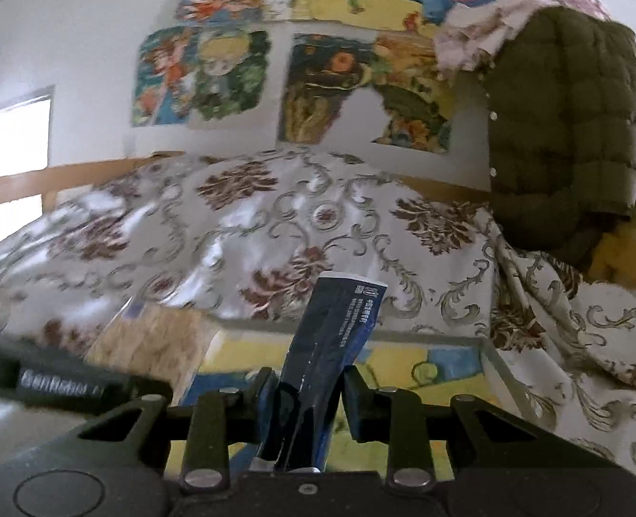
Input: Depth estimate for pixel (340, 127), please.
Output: Approximately 105.1cm
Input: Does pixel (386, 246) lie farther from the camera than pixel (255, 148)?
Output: No
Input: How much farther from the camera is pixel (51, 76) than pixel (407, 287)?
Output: Approximately 54.0cm
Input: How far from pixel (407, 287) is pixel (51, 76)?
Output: Approximately 165.0cm
